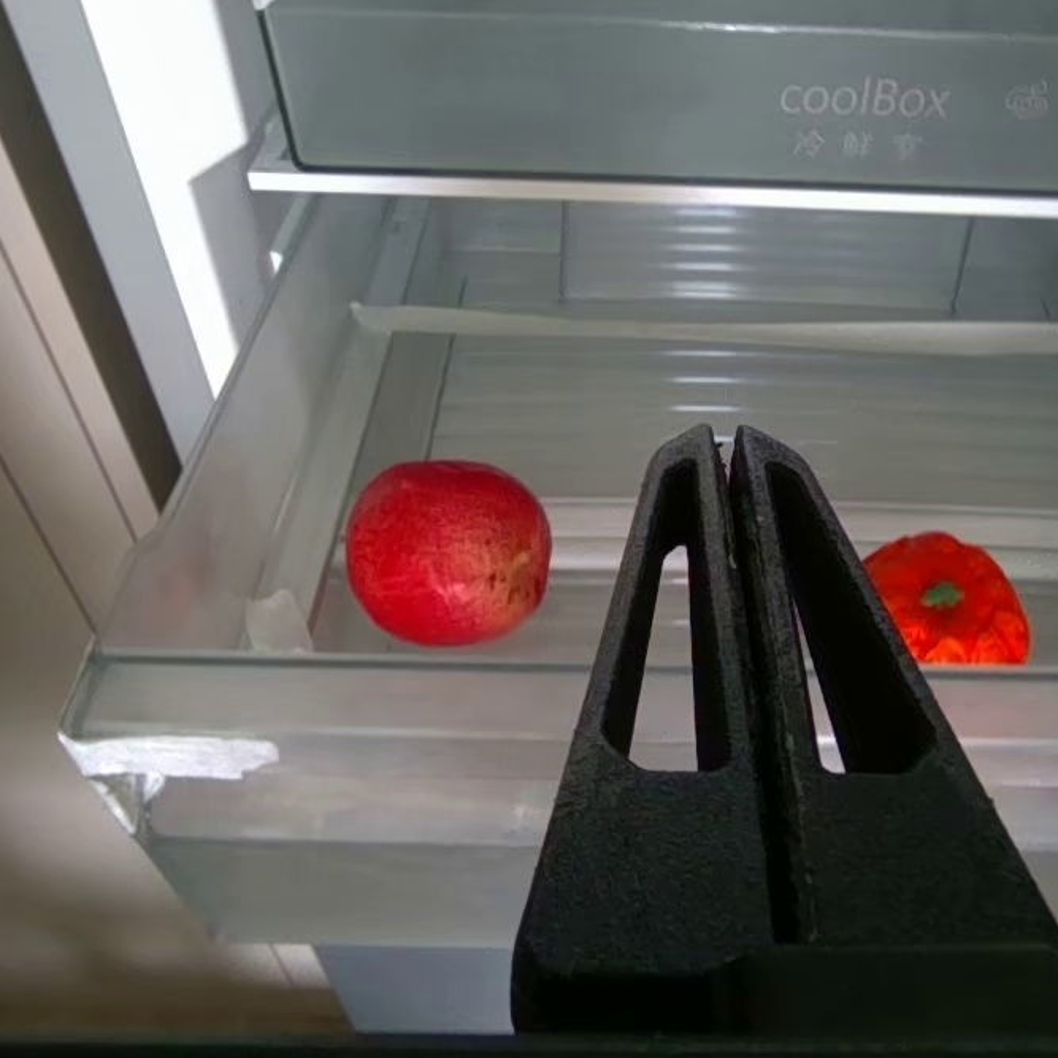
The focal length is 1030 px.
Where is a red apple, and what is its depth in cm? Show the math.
Location: (448, 532)
Opposite edges: (348, 553), (549, 553)
Apparent size = 549 − 348 = 201 px
Physical size ≈ 8.5 cm
Distance = focal length × physical size ÷ apparent size = 1030 × 8.5 ÷ 201 = 43.6 cm
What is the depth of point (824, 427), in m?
0.550
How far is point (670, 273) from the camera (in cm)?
57.0
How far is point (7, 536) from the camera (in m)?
0.590
